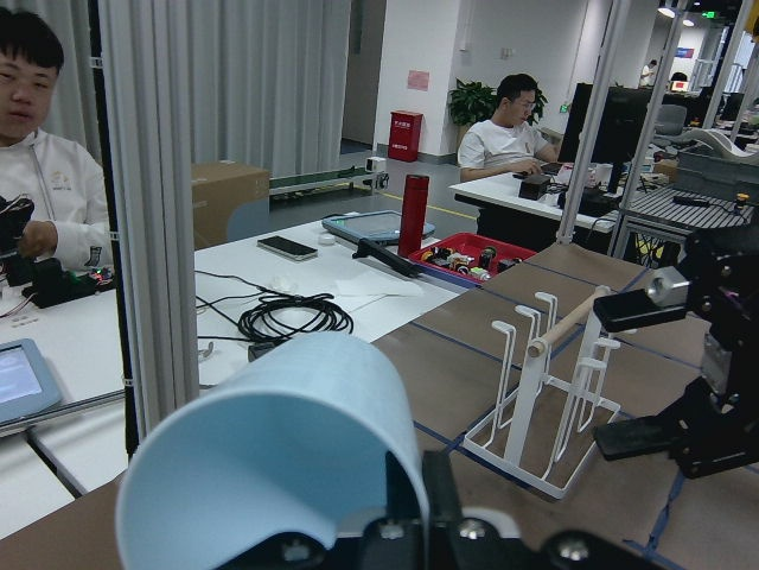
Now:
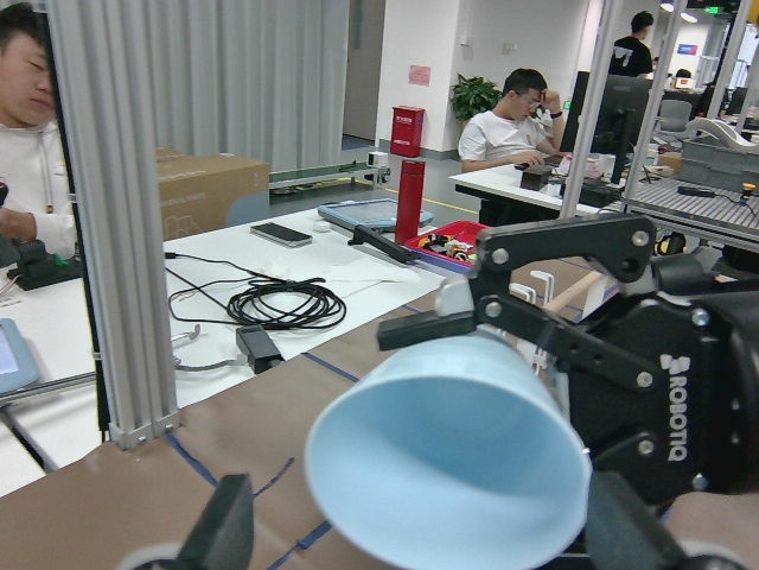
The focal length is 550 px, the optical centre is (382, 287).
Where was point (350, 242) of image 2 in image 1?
[355, 255]
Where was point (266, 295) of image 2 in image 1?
[275, 310]
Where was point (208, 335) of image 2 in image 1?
[220, 352]
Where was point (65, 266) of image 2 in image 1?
[79, 283]
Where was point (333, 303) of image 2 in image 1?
[341, 318]
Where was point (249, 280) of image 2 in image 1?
[258, 296]
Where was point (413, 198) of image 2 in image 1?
[417, 212]
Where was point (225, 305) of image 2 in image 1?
[236, 322]
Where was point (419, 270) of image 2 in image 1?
[422, 283]
